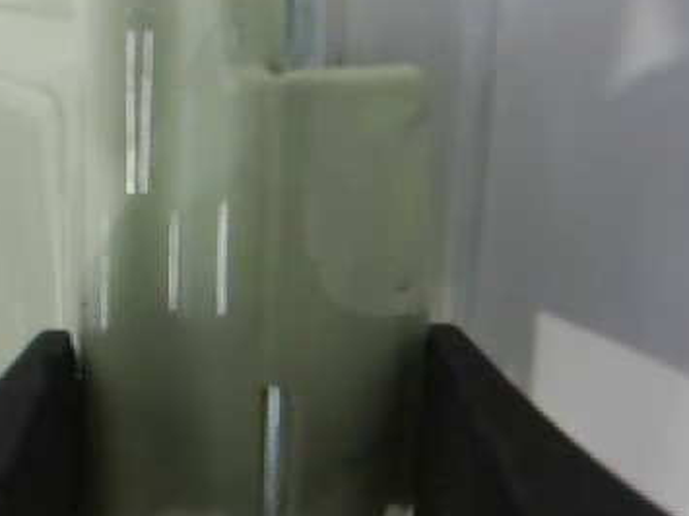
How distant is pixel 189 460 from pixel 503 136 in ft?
0.225

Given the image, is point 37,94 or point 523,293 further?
point 523,293

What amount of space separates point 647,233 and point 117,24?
0.237 ft

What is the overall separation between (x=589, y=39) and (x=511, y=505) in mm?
68

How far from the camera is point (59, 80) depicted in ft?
0.343

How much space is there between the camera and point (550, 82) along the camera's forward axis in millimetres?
132

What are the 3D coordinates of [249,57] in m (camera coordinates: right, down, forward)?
(-0.009, -0.018, 0.085)

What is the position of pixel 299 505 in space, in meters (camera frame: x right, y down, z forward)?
(-0.005, 0.025, 0.098)

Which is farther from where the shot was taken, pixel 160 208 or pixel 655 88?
pixel 655 88

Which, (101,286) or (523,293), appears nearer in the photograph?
(101,286)

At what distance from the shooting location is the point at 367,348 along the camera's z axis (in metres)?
0.098

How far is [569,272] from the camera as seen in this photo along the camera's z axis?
13.5 cm

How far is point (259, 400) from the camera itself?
94 millimetres

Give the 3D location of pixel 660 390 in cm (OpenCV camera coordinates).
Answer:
(4.0, 1.7, 12.8)

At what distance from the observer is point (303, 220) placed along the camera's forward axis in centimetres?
9.0

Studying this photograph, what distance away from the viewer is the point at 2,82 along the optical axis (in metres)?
0.119

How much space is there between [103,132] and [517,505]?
0.051 m

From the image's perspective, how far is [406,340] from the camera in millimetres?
102

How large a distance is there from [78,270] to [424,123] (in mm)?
40

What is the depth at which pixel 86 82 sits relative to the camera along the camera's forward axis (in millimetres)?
95

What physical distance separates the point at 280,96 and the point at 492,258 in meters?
0.068
